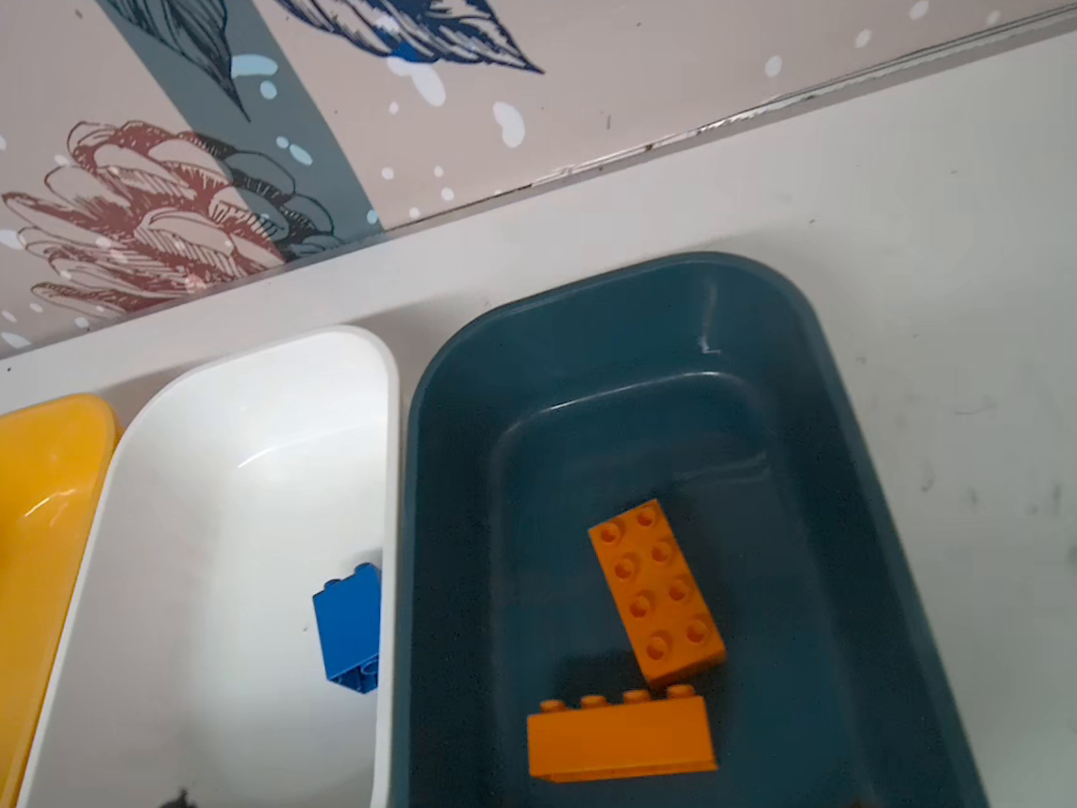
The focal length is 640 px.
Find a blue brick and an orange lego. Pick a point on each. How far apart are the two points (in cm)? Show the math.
Blue brick: pixel (347, 605), depth: about 27.7 cm
Orange lego: pixel (674, 636), depth: about 23.9 cm
Offset across the image: about 13.3 cm
Depth offset = 27.7 - 23.9 = 3.8 cm
Straight-line distance = sqrt(offset across the image^2 + depth offset^2) = sqrt(13.3^2 + 3.8^2) = 13.8 cm
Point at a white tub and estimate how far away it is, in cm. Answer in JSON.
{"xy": [247, 507], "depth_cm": 36.3}
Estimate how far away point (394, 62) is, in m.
0.39
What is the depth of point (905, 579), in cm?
18.3
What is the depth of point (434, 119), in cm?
41.2
